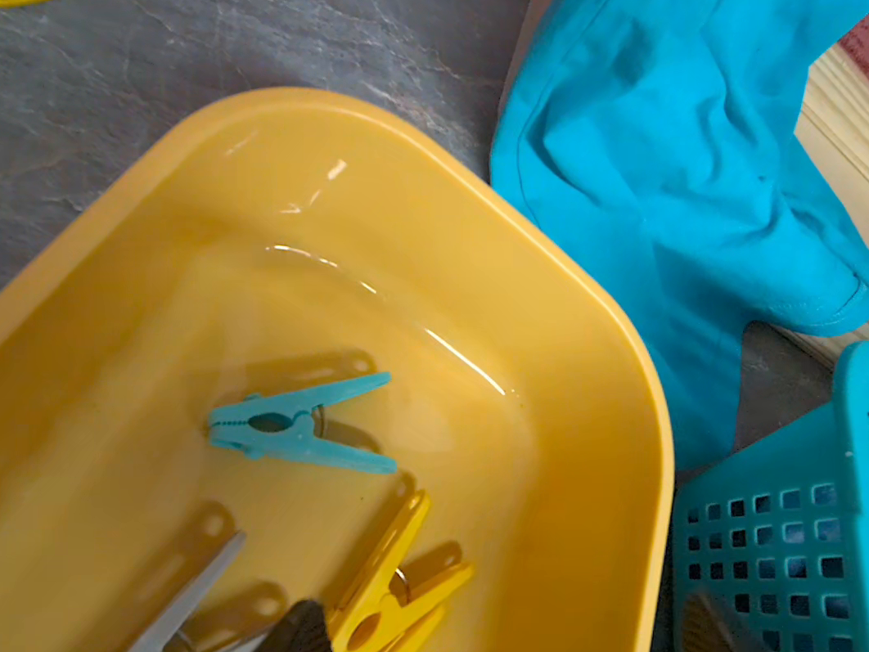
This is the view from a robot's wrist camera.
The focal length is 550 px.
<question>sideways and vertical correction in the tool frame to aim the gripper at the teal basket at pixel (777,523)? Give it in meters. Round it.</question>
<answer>right by 0.09 m, down by 0.05 m</answer>
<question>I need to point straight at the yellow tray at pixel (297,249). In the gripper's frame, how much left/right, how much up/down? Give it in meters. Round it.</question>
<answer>left by 0.07 m, up by 0.02 m</answer>
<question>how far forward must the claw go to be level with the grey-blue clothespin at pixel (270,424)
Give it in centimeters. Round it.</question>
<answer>approximately 7 cm</answer>
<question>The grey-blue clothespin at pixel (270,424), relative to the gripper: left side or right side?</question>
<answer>left</answer>
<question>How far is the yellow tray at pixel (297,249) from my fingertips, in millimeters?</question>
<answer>approximately 130 mm</answer>
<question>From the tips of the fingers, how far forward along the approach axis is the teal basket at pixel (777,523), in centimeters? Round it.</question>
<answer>approximately 7 cm</answer>
